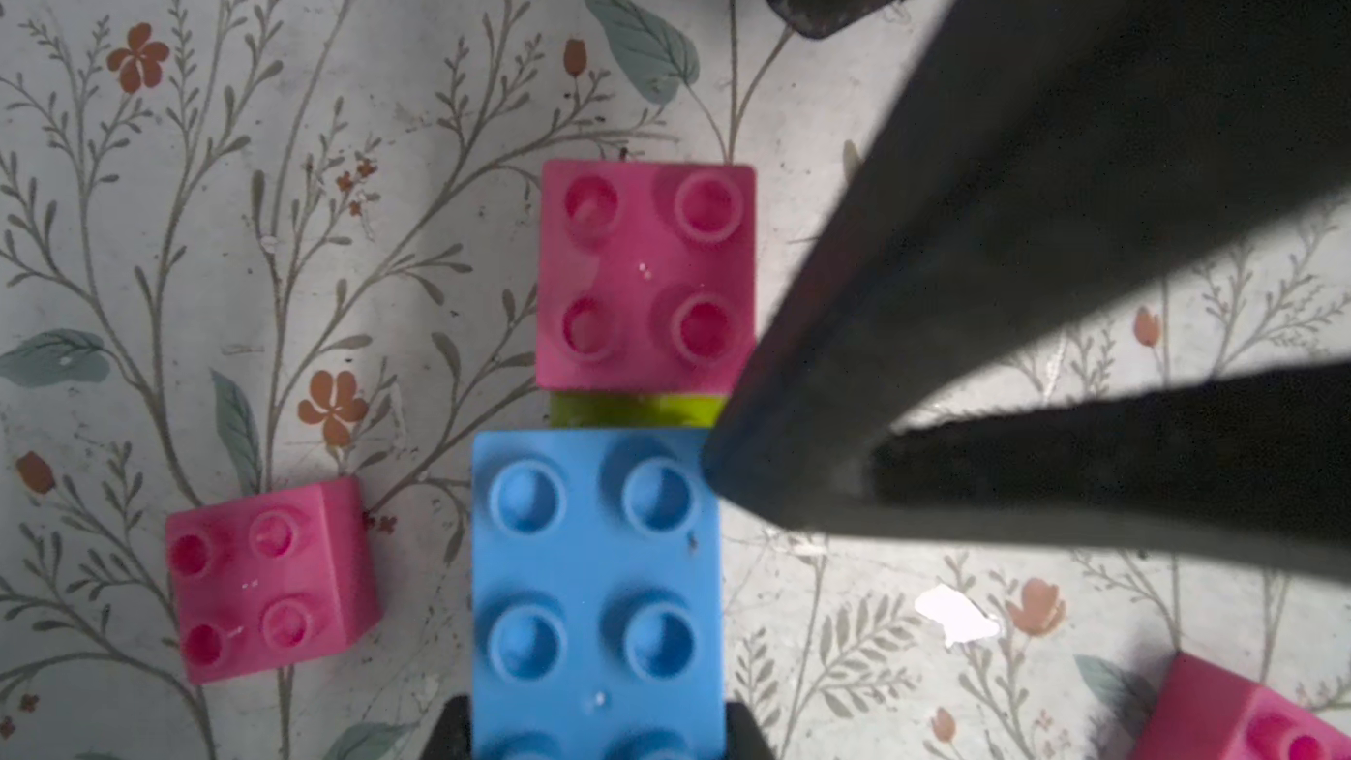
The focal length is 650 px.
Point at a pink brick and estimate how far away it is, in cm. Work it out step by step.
Location: (645, 228)
Edges: (643, 393), (650, 164)
Apparent size = √((650 - 643)² + (393 - 164)²) = 229 px
Actual size ≈ 3.1 cm
Distance from the camera = focal length · actual size / apparent size = 650 · 3.1 / 229 = 8.8 cm
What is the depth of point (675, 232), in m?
0.09
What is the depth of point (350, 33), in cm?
15.5
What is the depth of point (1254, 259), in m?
0.15
